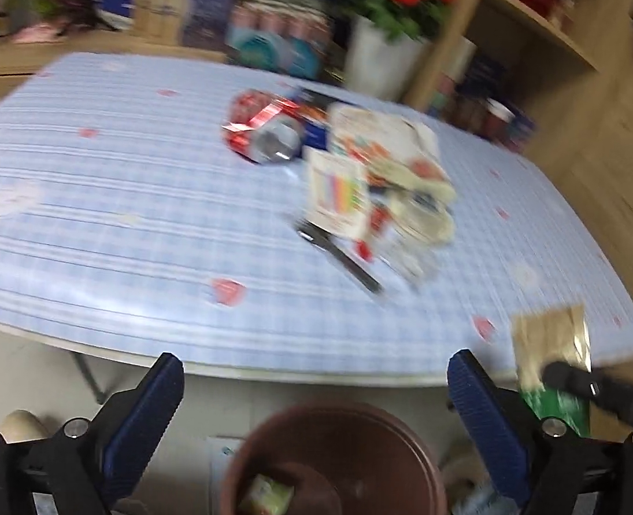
Comparing the brown bin located at [407, 440] with the green cup located at [267, 499], the object at greater depth is the green cup.
From the lens, the spot at pixel [73, 58] is about 50 cm away.
The estimated depth of the spot at pixel [556, 324] from the camera is 19 cm.
The z-distance from the camera to the spot at pixel [574, 129] is 73 cm.
The depth gap between the spot at pixel [161, 392] and the farther spot at pixel [249, 428] is 56 cm.
The distance from the camera to the spot at pixel [257, 474] is 49 cm.
The distance between the lens and the spot at pixel [213, 309] is 26 cm.
